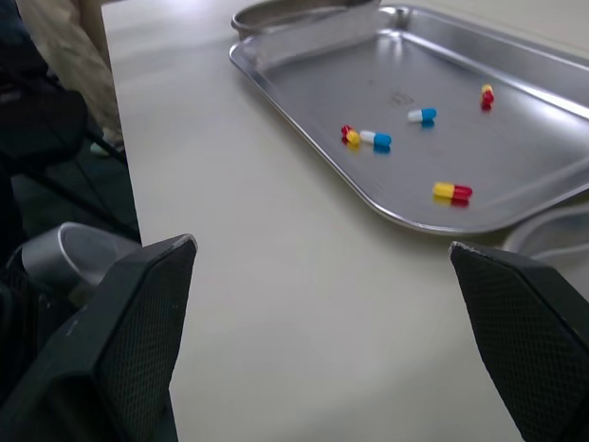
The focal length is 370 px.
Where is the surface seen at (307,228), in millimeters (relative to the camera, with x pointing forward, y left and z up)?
(206, -7, -4)

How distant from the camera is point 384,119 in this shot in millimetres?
278

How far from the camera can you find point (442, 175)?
0.739ft

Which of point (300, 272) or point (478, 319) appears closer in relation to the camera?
point (478, 319)

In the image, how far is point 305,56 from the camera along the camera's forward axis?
0.380 metres

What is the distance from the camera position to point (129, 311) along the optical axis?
6.2 cm

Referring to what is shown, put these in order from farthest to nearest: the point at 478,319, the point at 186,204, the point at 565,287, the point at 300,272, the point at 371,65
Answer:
the point at 371,65 > the point at 186,204 > the point at 300,272 > the point at 478,319 > the point at 565,287

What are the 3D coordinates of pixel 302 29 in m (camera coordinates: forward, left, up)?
(0.380, -0.007, 0.197)

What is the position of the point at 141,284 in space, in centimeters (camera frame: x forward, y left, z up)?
(6.8, 2.9, -1.2)

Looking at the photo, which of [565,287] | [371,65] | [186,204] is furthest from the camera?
[371,65]

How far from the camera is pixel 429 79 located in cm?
31.9

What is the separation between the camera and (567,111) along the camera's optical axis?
0.260 metres

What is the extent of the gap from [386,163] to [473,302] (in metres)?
0.158

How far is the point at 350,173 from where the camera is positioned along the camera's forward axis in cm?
20.4

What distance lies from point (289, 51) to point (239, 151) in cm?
16.7

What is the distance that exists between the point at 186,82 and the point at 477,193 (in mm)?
294

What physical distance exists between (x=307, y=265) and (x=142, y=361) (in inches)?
4.96

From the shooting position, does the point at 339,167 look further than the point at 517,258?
Yes

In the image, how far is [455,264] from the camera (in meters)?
0.101

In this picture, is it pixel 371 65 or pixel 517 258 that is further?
pixel 371 65

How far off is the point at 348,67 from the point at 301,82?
51 mm

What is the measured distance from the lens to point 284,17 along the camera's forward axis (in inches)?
18.66

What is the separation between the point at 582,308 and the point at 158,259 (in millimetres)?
82
